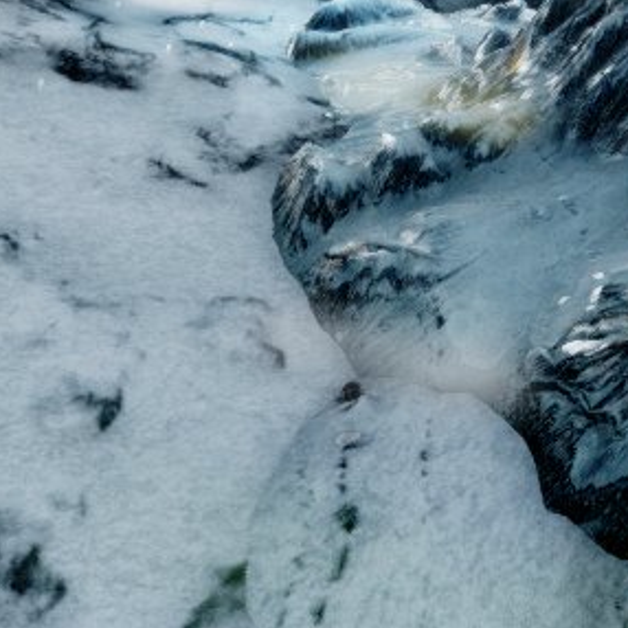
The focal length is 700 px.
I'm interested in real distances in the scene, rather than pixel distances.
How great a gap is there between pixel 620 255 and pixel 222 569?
322 cm

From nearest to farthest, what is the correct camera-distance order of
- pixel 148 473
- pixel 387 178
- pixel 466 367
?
pixel 148 473
pixel 466 367
pixel 387 178

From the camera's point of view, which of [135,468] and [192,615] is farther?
[135,468]

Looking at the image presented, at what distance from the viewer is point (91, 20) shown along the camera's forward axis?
9048 millimetres

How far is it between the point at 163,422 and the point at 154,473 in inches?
15.3

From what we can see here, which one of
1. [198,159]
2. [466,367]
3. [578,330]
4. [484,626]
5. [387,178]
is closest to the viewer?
[484,626]

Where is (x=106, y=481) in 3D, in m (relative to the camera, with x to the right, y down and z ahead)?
(-1.16, 0.93, 4.47)

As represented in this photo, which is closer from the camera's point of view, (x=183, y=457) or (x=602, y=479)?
(x=602, y=479)

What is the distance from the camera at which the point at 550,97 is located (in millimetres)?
5760

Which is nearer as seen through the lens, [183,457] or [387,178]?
[183,457]

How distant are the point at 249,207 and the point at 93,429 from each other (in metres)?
2.91

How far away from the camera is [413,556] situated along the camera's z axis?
4095mm

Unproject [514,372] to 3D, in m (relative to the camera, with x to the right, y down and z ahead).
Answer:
(1.34, 0.37, 4.61)

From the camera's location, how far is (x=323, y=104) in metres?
8.62

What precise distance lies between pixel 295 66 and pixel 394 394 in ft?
20.0

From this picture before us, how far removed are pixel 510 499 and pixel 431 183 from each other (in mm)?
2782

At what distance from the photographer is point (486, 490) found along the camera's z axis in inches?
168

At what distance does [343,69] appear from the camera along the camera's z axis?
960cm

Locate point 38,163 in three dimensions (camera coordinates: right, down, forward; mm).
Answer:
(-2519, -1446, 6824)

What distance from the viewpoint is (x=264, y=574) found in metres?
4.19

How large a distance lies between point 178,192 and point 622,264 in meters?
4.19

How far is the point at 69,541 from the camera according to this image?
4.16 metres

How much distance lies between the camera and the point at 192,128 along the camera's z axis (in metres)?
7.64
